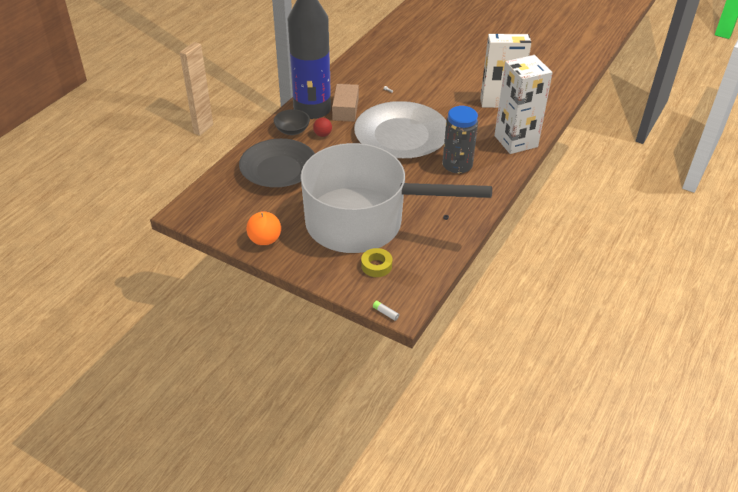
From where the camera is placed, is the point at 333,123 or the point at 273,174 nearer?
the point at 273,174

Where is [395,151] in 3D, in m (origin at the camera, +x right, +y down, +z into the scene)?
(0.058, -0.207, 1.780)

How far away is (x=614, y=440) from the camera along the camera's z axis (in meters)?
2.177

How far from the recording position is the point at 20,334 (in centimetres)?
242.1

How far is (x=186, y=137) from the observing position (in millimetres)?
3116

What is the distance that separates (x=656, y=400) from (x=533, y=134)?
95.1cm

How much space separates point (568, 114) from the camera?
6.236 feet

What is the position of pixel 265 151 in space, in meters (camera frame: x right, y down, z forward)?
(-0.226, -0.207, 1.773)

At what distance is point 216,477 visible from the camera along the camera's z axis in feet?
6.857

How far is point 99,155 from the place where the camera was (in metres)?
3.034

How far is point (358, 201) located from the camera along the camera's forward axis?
166.8 centimetres

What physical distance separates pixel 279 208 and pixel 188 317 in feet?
3.092

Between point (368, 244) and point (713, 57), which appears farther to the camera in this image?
point (713, 57)

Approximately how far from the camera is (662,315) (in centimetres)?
249.6

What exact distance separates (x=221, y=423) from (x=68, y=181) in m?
1.227

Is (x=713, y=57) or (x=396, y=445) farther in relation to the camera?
(x=713, y=57)

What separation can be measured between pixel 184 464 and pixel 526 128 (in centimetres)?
121.9
